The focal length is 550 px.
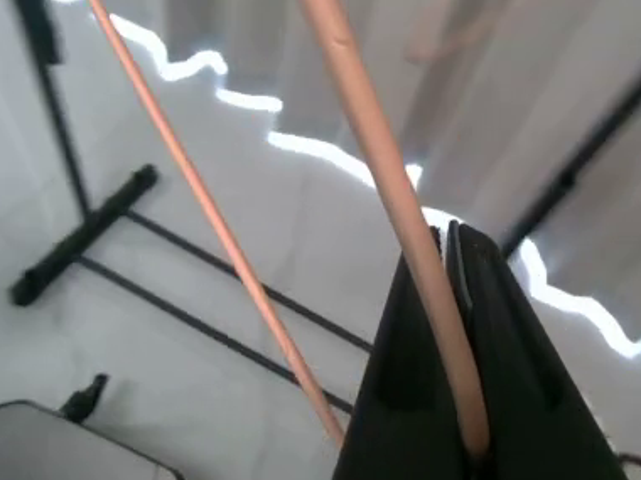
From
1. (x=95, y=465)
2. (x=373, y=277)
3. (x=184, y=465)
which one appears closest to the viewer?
(x=95, y=465)

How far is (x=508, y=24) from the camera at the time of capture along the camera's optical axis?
957 millimetres

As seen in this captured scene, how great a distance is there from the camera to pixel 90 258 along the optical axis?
122.0cm

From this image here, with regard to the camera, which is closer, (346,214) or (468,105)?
(468,105)

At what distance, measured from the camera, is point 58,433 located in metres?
0.85

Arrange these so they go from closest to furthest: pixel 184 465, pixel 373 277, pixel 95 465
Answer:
pixel 95 465, pixel 184 465, pixel 373 277

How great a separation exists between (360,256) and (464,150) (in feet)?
1.15

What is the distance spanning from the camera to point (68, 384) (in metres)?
1.09

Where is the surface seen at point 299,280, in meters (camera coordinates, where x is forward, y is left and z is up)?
(1.264, 0.042, -0.091)

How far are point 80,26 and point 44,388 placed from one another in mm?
937

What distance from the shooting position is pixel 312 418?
1.11 m

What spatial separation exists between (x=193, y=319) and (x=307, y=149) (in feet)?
1.74

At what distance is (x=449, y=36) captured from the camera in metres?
1.05

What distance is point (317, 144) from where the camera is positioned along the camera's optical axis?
1.44m

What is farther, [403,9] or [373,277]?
[373,277]

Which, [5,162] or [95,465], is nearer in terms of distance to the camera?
[95,465]

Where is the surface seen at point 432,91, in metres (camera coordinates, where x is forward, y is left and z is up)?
(1.168, -0.246, 0.324)

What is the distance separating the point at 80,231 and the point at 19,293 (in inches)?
6.49

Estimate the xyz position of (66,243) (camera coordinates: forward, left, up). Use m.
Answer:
(1.196, 0.512, -0.007)

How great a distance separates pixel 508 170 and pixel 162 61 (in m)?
0.94

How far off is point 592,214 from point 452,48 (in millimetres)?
483

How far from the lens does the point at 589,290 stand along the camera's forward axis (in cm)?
132.0

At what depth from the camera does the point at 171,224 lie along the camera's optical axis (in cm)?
128.3
